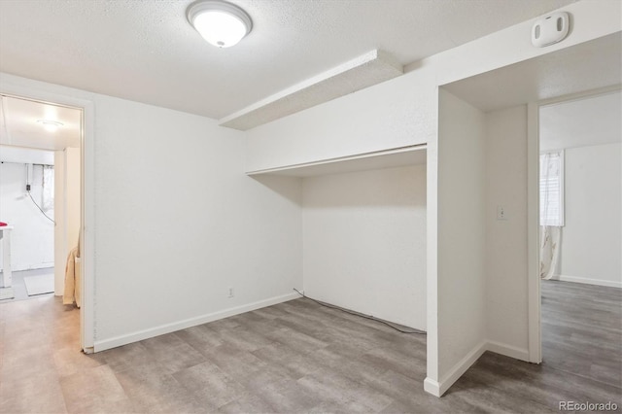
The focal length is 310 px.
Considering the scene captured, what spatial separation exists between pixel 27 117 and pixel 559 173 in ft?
26.4

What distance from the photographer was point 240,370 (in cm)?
256

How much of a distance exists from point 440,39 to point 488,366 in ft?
8.39

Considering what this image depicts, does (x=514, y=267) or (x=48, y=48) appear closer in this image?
(x=48, y=48)

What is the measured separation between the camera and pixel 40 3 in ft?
5.55

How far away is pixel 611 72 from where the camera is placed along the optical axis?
205cm

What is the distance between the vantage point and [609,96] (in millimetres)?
3160

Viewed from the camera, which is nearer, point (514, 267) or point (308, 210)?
point (514, 267)

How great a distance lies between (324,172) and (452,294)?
2184 mm

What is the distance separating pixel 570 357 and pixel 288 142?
10.9ft

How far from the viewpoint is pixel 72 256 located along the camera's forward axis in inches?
167

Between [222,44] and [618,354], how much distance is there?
4096 millimetres

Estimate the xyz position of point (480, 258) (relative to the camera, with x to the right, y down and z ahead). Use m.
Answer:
(1.53, 0.47, 2.82)

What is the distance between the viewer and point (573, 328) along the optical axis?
3346mm

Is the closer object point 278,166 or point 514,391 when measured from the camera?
point 514,391

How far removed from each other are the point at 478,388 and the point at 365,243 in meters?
1.92

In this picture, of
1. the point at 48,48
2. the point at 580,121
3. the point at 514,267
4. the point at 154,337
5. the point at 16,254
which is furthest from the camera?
the point at 16,254

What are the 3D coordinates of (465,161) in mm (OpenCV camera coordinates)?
(1262, -370, 2557)

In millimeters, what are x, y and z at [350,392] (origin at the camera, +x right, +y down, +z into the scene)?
(284, 1335, 2250)

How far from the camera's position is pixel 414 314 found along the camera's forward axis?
3.40 metres

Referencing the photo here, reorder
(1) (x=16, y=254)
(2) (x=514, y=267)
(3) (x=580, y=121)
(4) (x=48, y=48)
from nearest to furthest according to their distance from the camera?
(4) (x=48, y=48)
(2) (x=514, y=267)
(3) (x=580, y=121)
(1) (x=16, y=254)

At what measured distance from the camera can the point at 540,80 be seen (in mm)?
2170

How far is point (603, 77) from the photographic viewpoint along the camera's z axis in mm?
2135
